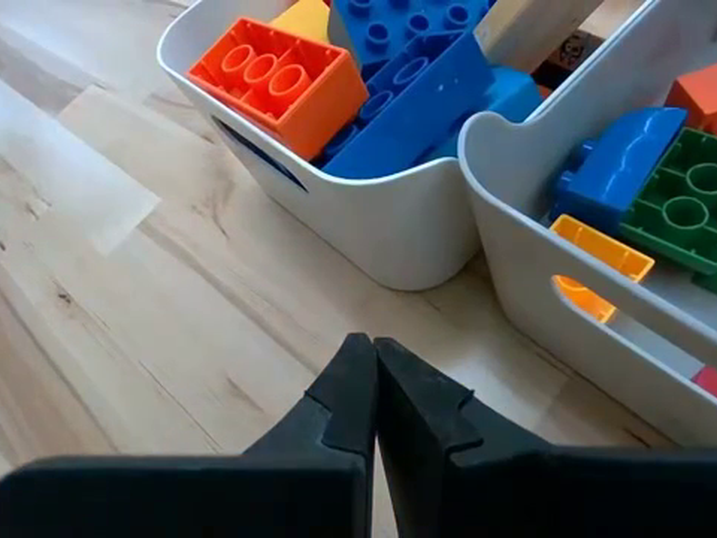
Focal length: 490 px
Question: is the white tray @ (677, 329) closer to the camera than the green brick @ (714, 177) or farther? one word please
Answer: closer

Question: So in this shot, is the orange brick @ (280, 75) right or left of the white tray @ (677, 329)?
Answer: left

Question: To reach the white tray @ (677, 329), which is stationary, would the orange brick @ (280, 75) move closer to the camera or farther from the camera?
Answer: closer

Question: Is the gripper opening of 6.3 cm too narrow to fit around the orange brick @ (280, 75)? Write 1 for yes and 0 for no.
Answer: 0

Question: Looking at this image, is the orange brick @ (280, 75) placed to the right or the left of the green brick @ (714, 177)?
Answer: left

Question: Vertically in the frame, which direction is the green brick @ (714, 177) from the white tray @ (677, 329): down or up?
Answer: up

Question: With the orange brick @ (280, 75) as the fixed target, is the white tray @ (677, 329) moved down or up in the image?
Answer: up

